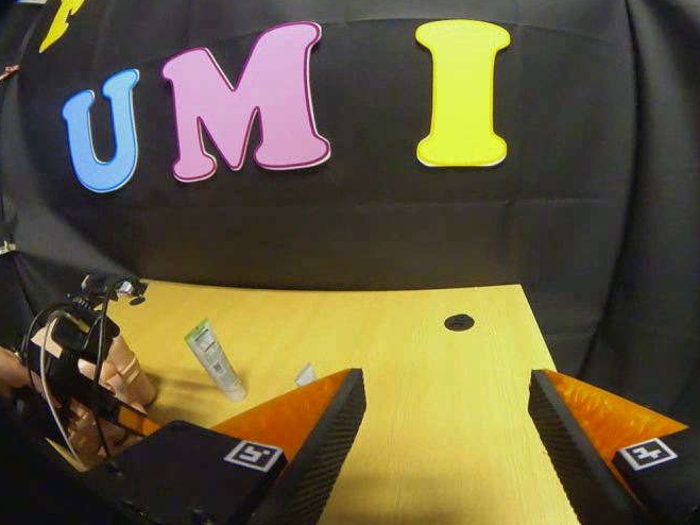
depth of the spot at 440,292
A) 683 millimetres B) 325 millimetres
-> A
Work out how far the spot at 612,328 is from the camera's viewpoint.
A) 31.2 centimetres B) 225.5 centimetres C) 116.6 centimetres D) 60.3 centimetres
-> D
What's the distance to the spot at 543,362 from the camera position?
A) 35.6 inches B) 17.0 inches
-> B
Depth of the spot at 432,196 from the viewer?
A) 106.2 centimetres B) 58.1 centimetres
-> B
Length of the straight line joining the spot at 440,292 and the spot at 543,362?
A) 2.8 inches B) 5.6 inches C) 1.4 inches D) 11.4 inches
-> D
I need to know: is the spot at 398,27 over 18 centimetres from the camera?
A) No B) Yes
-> B
